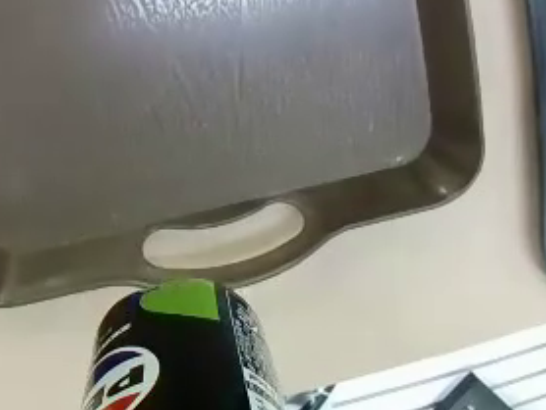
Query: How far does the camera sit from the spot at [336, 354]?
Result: 41.9 centimetres
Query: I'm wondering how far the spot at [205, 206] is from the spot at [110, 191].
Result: 5.0 centimetres
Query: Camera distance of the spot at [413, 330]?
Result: 42.5 centimetres
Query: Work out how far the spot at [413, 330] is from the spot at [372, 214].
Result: 9.5 centimetres
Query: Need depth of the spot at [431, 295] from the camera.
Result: 42.0 centimetres
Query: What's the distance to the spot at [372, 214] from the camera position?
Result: 37.2 centimetres
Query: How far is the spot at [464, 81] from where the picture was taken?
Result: 36.4 centimetres
